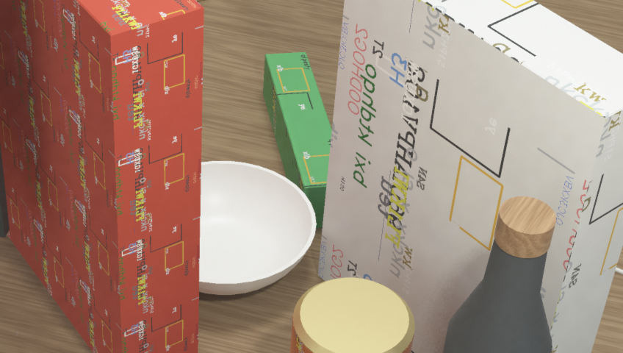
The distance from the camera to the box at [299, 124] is 1046 millimeters.
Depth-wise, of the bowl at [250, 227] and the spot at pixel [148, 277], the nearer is the spot at pixel [148, 277].
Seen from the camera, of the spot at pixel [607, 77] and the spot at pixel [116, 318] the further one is the spot at pixel [116, 318].
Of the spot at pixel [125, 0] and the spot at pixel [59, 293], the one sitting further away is the spot at pixel [59, 293].
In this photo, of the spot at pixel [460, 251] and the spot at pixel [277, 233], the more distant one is the spot at pixel [277, 233].
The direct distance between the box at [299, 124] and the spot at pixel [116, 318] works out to 272 millimeters.
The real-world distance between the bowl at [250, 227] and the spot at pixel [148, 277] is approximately 193 millimeters.
